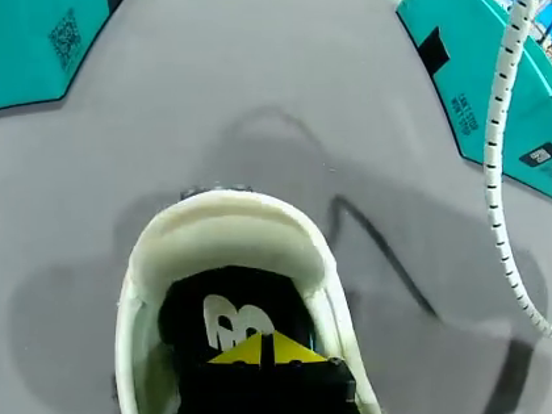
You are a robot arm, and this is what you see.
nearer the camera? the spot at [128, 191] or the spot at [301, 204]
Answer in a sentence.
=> In the comparison between the spot at [128, 191] and the spot at [301, 204], the closer to the camera is the spot at [128, 191].
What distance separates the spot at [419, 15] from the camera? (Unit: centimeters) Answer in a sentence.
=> The camera sees the spot at [419, 15] at a depth of 30.2 cm.
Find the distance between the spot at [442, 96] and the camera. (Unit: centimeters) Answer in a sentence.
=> The range from the camera to the spot at [442, 96] is 28.5 cm.
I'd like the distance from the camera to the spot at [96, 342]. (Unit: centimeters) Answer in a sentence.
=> The camera is separated from the spot at [96, 342] by 12.9 cm.
